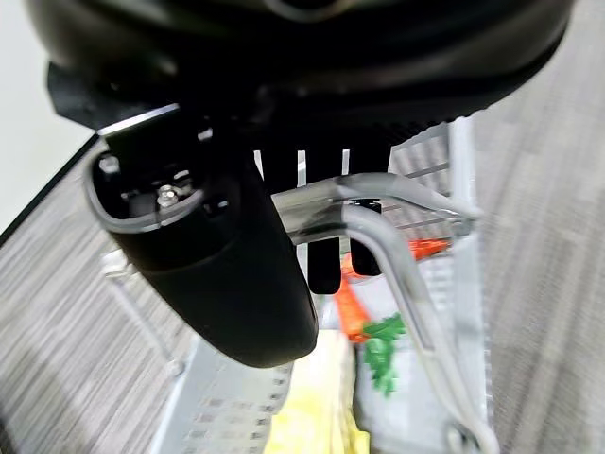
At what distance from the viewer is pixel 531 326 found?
52.7 cm

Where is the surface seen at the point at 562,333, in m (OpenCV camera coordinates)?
(0.464, 0.173, 0.503)

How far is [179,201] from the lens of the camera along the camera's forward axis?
56 mm

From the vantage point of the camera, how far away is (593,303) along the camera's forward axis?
1.665ft

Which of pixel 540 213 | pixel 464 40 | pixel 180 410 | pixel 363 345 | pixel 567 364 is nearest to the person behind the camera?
pixel 464 40

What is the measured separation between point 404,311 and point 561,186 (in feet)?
2.49

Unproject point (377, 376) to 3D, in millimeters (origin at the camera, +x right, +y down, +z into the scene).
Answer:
(91, 169, 343)

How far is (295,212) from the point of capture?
9.3 centimetres

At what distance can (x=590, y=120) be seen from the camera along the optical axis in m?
0.68

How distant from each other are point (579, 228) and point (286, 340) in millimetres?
757

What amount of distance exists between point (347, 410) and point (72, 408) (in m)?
0.99

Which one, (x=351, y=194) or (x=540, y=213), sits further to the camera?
(x=540, y=213)

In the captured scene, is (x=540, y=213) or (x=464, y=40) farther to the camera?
(x=540, y=213)

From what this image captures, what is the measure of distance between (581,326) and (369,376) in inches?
17.29

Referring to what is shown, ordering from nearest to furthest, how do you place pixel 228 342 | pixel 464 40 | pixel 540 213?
1. pixel 464 40
2. pixel 228 342
3. pixel 540 213

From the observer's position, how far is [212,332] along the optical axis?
0.07 m

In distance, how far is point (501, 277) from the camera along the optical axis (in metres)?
0.59

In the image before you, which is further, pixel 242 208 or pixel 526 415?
pixel 526 415

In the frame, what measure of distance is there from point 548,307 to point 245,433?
1.885 ft

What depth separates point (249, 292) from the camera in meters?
0.07

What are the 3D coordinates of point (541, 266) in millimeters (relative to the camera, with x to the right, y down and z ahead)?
(480, 60, 571)

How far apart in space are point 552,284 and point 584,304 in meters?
0.06

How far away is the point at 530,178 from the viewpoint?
671 mm
